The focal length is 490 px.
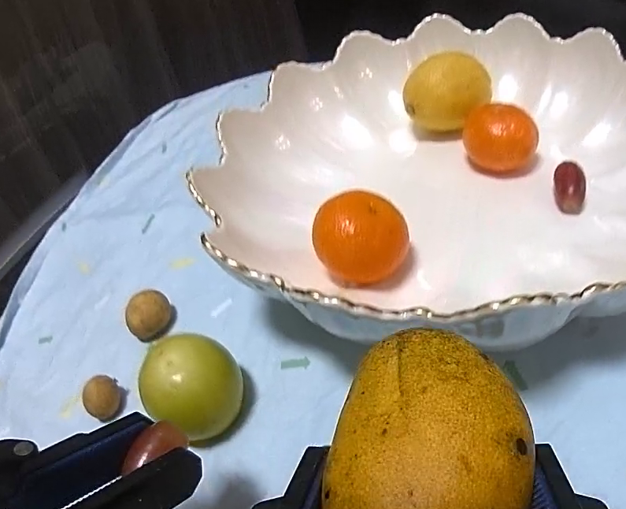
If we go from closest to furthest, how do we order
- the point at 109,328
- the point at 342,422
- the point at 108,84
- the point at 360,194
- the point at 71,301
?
1. the point at 342,422
2. the point at 360,194
3. the point at 109,328
4. the point at 71,301
5. the point at 108,84

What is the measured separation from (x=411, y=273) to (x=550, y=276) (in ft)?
0.221

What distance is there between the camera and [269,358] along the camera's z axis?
23.2 cm

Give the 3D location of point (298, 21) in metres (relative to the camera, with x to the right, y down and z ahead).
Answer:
(-0.042, -0.379, 0.731)

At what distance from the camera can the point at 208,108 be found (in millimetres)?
467

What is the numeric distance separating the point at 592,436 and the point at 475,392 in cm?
9.8

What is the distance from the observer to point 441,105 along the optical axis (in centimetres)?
28.8

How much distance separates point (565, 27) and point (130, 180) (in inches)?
18.52

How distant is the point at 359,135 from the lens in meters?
0.328

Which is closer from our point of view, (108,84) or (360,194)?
(360,194)

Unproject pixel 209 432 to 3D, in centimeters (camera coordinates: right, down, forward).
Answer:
(-4.7, 7.3, 19.6)

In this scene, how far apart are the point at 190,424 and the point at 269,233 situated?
10.6cm

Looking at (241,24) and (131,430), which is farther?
(241,24)

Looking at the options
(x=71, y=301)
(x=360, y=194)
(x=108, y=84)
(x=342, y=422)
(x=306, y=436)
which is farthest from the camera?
(x=108, y=84)

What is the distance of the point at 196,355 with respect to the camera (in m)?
0.196

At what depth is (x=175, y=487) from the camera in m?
0.131

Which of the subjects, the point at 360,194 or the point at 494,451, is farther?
the point at 360,194

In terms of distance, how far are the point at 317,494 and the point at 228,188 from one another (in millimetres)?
187

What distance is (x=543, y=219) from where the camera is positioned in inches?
9.31

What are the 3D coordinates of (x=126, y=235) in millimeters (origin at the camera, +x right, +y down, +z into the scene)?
(-140, -18, 345)

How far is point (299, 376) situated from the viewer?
0.219 m

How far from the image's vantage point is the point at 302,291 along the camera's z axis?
0.158 meters

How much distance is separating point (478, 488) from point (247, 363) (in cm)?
16.5
